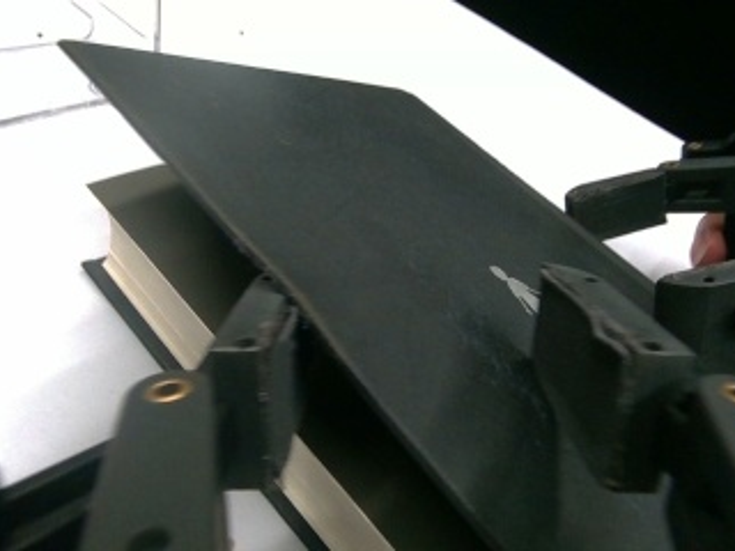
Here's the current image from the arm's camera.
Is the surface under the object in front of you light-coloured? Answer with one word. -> Yes
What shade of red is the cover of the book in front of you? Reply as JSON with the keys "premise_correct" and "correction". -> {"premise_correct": false, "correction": "The book's cover is black or very dark grey, not red."}
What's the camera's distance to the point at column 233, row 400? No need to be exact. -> Approx. 7 cm
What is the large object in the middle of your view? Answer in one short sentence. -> It is a dark hardcover book with its cover partly lifted.
